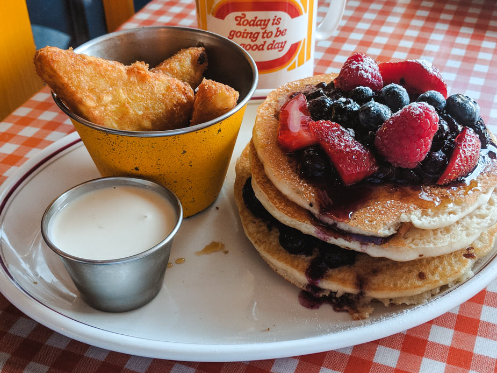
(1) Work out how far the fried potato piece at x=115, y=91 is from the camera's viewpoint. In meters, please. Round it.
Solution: Its depth is about 0.37 m.
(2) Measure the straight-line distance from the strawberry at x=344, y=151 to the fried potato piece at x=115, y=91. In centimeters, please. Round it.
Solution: They're about 11 cm apart.
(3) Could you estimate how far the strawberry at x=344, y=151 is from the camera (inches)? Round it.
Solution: Roughly 14 in from the viewpoint.
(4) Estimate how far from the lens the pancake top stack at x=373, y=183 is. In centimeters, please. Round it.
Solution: Around 36 cm.
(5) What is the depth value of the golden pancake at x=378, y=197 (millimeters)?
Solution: 356 mm.
